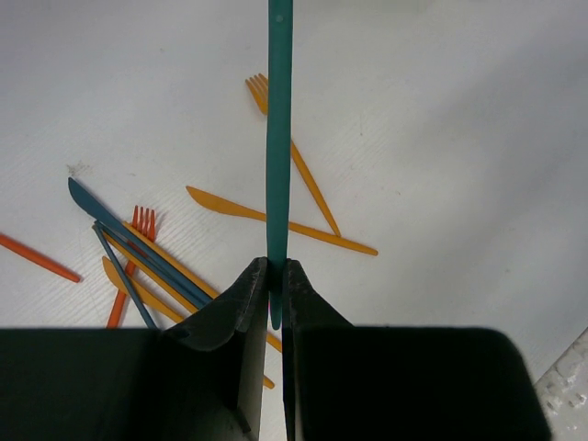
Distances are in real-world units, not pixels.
How much distance lies between the spot at pixel 135,168 and the spot at pixel 462,188, point to point? That's roughly 31.5 cm.
Estimate the distance between the camera and the spot at pixel 33,106. I'd estimate 33.3 cm.
Range to the spot at pixel 135,168? The camera is 33.3 cm from the spot at pixel 135,168.
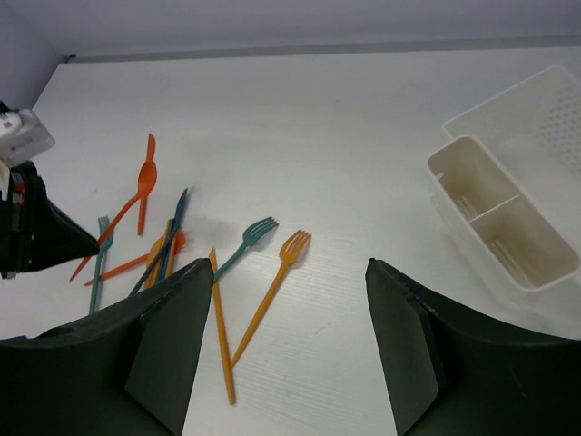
How much distance lies between the spot at pixel 485,264 and the spot at pixel 497,268, point to point? That's roughly 3.5 cm.
Estimate the distance between the camera and the spot at pixel 497,268. I'd estimate 24.6 cm.
Range to the spot at pixel 575,330? The camera is 32.0 cm from the spot at pixel 575,330.
